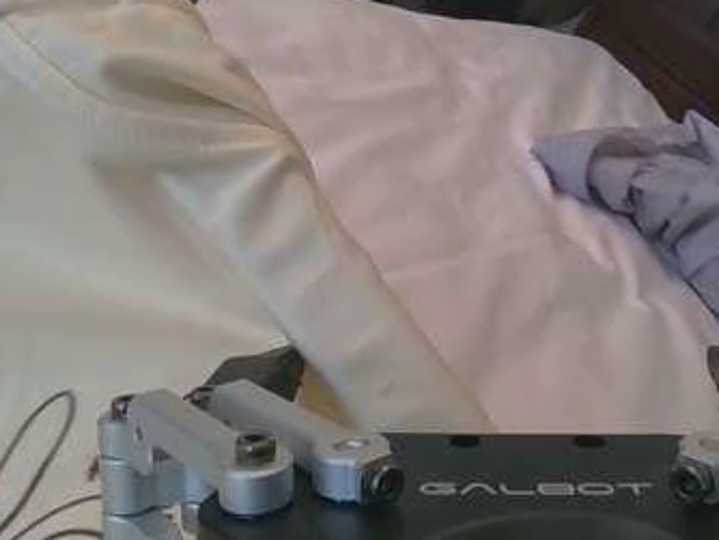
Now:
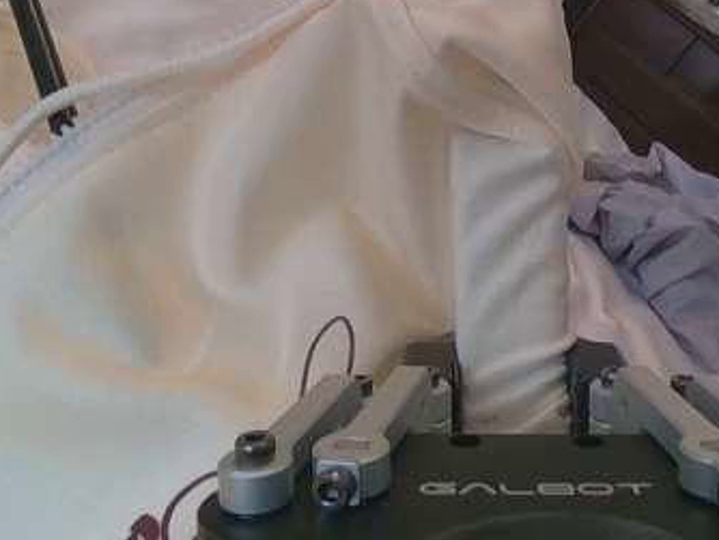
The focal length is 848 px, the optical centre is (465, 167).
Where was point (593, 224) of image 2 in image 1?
[626, 203]
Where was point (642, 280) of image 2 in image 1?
[681, 259]
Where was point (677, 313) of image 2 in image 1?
[718, 291]
